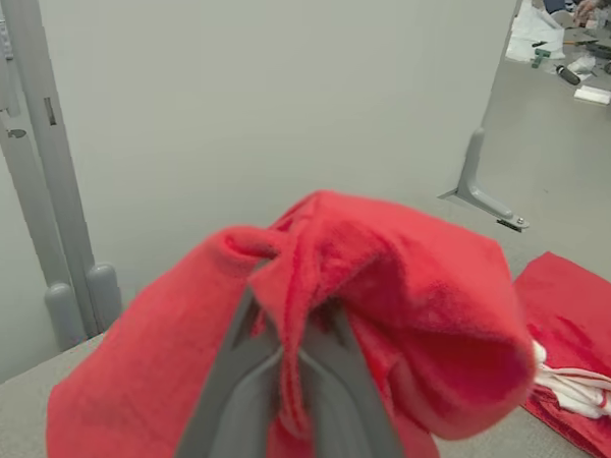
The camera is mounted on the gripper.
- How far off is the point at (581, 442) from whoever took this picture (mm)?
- 407 mm
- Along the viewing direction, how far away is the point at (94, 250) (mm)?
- 720 mm
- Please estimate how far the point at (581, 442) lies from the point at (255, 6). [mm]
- 648 mm
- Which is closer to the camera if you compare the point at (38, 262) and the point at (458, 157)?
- the point at (38, 262)
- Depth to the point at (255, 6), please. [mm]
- 714 mm
